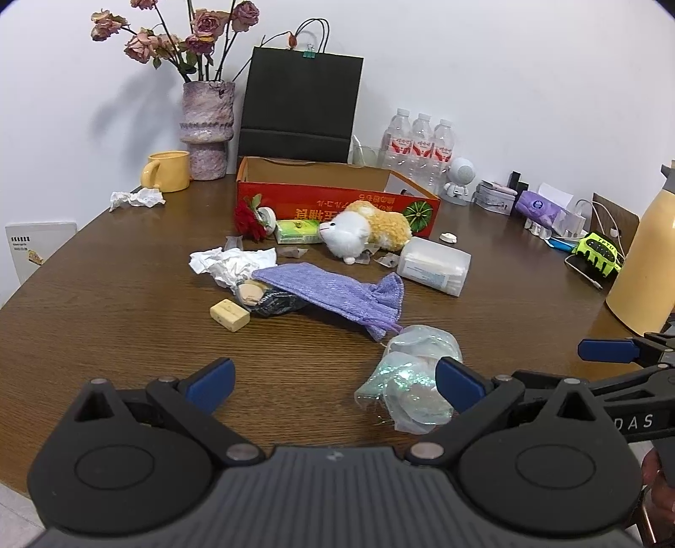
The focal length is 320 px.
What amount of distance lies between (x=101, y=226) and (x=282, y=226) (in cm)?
30.7

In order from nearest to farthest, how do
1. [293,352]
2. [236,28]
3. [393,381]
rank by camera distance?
[393,381]
[293,352]
[236,28]

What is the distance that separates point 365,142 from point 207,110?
41.8cm

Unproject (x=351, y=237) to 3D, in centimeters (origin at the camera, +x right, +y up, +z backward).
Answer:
(1.8, 5.5, -38.1)

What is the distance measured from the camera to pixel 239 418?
0.19 metres

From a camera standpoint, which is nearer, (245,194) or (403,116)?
(245,194)

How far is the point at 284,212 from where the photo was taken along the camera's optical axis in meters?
0.45

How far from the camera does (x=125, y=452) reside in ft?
0.16

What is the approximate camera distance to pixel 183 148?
70.9 cm

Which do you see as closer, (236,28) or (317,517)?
(317,517)

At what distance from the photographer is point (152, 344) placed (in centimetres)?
22.7

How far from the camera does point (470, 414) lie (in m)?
0.07

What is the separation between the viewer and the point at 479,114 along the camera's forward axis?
76.2 cm

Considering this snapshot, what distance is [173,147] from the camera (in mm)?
706

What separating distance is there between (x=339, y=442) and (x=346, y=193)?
0.36 m

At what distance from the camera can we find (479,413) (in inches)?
2.88

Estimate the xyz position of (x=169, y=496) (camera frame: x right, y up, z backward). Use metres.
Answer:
(-0.030, -0.038, -0.041)

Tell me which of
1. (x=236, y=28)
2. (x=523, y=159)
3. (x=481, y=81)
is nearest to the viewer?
(x=236, y=28)

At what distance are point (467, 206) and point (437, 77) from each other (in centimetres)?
38.2

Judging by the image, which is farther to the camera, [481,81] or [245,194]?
[481,81]

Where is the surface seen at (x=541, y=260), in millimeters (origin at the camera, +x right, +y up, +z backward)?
(426, 46, -554)

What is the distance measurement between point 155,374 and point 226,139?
1.982 feet

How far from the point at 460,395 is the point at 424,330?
0.10 meters
